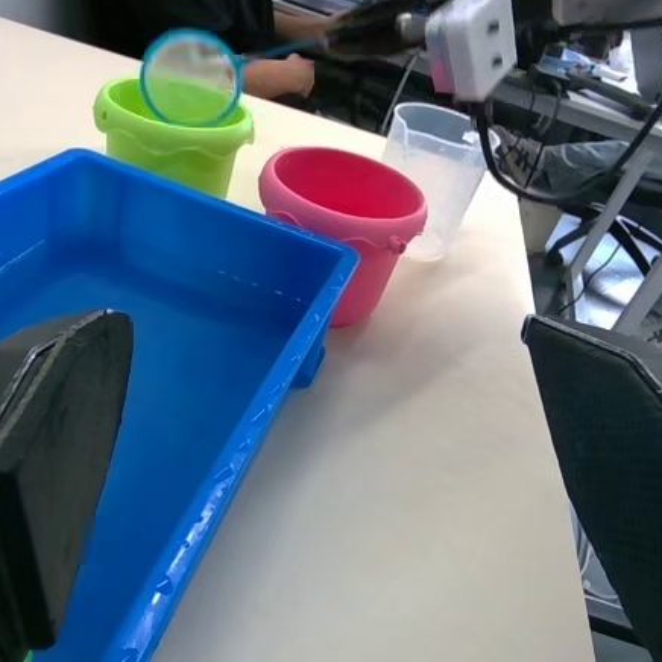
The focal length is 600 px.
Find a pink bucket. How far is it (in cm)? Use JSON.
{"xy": [339, 195], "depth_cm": 40.1}
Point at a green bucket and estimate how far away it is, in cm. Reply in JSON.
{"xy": [195, 157], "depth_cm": 37.5}
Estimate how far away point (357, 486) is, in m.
0.275
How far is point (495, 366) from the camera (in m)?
0.384
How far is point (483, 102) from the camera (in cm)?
32.3
